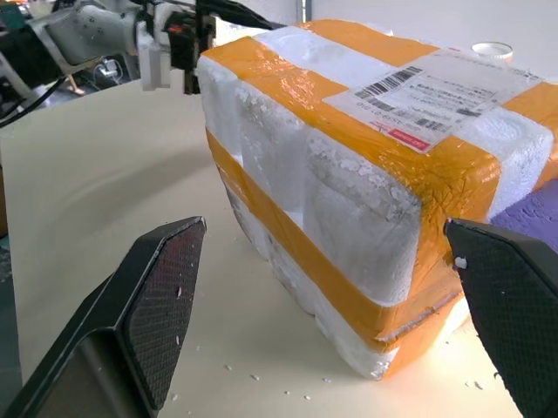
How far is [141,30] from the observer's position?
357 mm

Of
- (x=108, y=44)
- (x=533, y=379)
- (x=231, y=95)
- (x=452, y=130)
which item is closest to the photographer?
(x=533, y=379)

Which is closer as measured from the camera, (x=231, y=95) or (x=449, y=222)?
(x=449, y=222)

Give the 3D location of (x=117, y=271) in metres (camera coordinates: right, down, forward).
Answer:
(-0.031, 0.013, 0.068)

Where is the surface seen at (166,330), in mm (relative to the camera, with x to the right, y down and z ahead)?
(-23, 26, 73)

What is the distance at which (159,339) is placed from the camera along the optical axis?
0.069 metres

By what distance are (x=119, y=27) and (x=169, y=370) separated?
393mm

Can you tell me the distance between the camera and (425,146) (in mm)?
128

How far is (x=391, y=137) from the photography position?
0.135m

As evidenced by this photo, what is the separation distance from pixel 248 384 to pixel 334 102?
0.232 m

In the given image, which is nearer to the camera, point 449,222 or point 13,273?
point 449,222

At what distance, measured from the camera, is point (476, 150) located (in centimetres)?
12.4

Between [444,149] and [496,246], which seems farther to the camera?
[444,149]

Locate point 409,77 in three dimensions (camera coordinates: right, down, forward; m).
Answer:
(0.068, -0.067, 0.176)

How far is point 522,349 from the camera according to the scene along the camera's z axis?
69mm

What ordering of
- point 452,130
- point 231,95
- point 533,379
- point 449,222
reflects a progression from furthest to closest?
point 231,95 → point 452,130 → point 449,222 → point 533,379

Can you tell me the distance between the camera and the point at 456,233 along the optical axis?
9.6 centimetres

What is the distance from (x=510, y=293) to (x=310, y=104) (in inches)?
4.68

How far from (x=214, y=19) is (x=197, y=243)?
0.331 m

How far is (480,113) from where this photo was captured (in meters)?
0.143

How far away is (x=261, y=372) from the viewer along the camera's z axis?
285 mm

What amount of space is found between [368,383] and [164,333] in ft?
0.807

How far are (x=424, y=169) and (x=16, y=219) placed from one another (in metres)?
0.542
